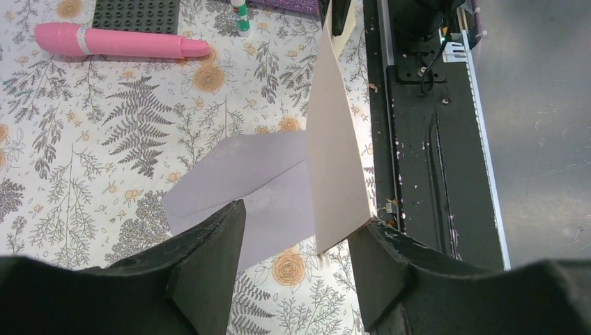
Compared with the jaws, the envelope at (258, 181) is off to the left.
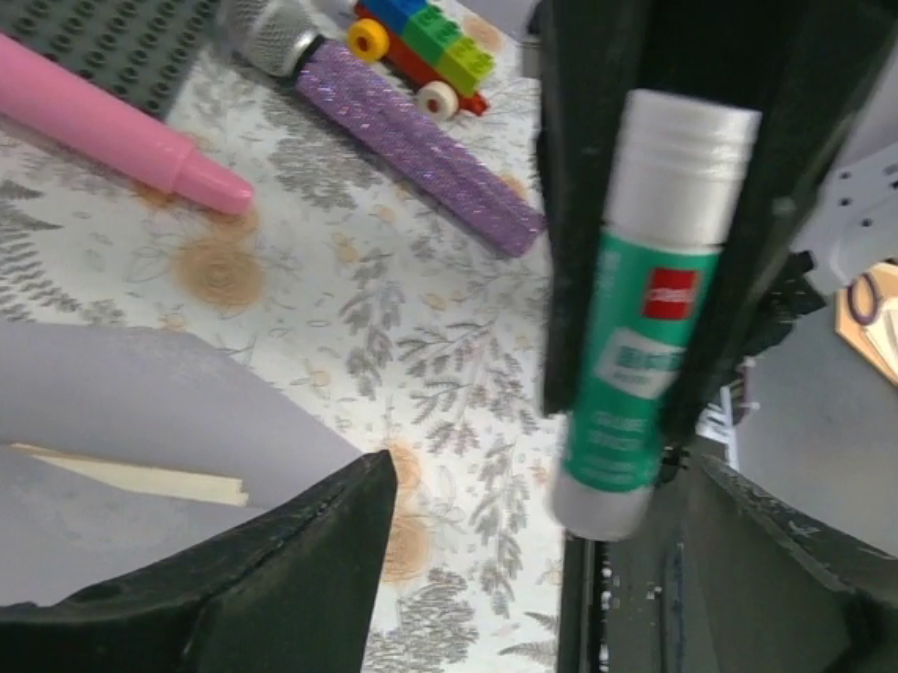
Compared with the jaws, the glue stick at (639, 313) is off to the right.
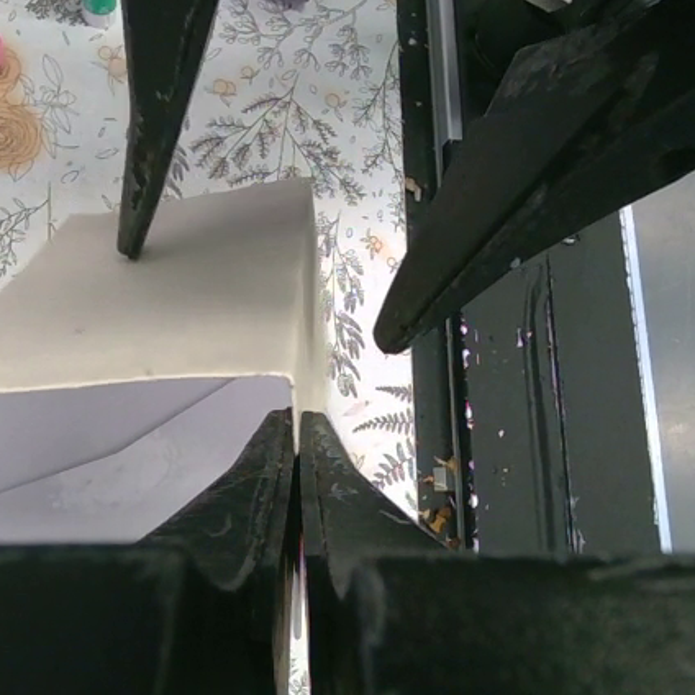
Compared with the jaws, the grey envelope at (69, 463) is off to the left.
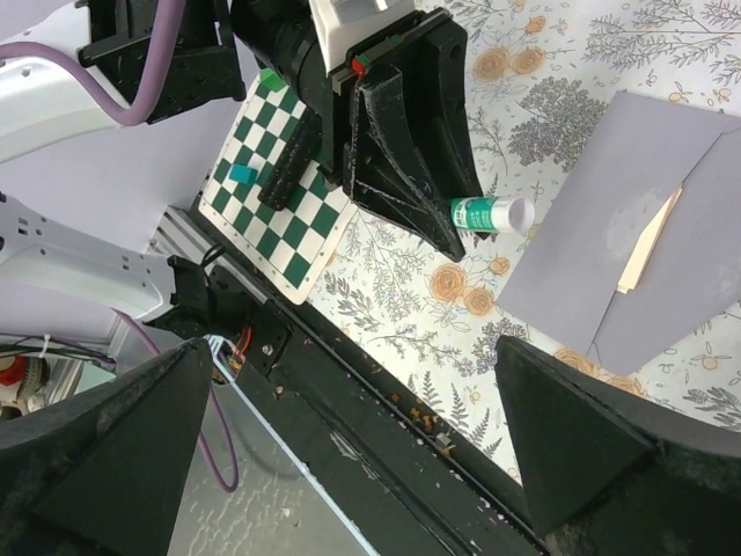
Compared with the jaws, the letter is off to the right.
